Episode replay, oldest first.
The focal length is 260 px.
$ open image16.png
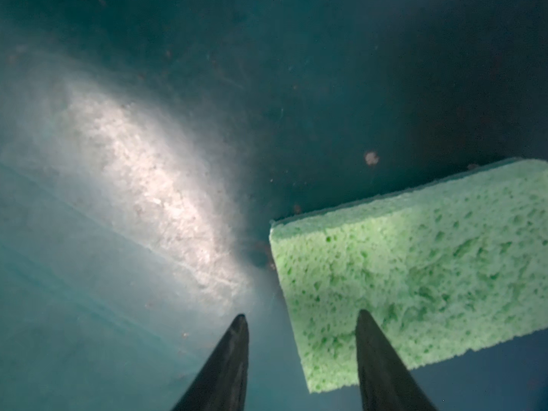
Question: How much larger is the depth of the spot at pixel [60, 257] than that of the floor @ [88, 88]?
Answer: 2 cm

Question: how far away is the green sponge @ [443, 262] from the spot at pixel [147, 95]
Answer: 13 cm

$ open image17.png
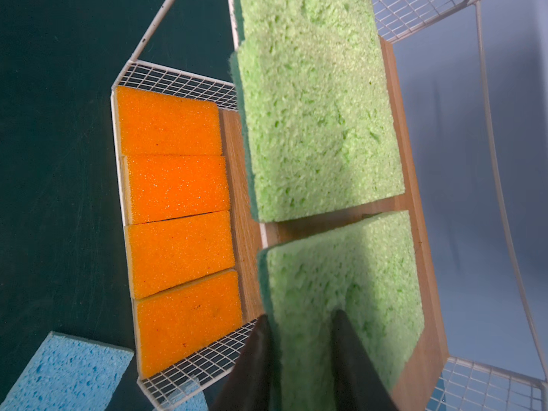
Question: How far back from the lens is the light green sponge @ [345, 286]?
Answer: 11 cm

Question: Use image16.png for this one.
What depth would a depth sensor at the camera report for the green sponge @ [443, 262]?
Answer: 10 cm

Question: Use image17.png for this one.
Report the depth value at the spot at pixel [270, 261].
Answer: 9 cm

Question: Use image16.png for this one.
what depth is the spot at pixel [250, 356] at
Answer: 14 cm

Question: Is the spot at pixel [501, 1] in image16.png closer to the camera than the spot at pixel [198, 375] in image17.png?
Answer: yes

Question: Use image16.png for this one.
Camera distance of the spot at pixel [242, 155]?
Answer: 11 cm

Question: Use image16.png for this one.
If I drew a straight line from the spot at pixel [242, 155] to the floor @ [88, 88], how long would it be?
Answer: 6 cm

